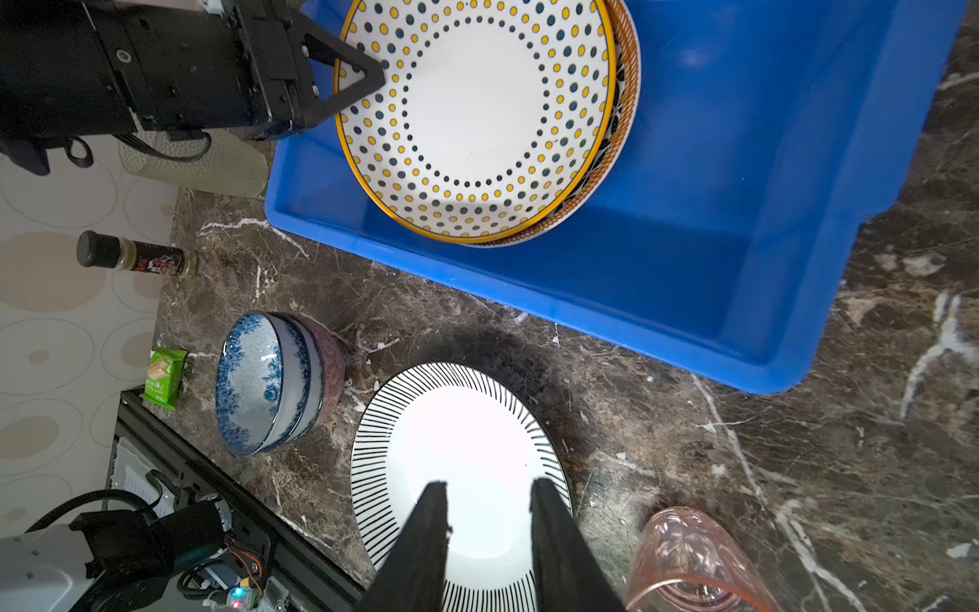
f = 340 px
### In this gripper-camera view, which is closer to the fingertips: the pink cup or the striped plate at 465,450?
the pink cup

### The blue plastic bin at 689,266 right of jaws?
yep

### Would going 0.47 m forward leave the gripper's fingertips short of the dotted plate at 478,116?
nope

### Can you tell me whether the brown-rimmed geometric plate at 628,80 is more than 0.6 m from the gripper's fingertips in a straight line?
nope

### Relative to the dotted plate at 478,116, which way is the brown-rimmed geometric plate at 628,80 in the photo: right or left?
right

### The blue plastic bin at 689,266 doesn't move. Which direction in the frame, up or down, does the pink cup have to travel to reach it?
up

### With respect to the picture, does the dotted plate at 478,116 head down or up to reach the blue plastic bin at 689,266?
down

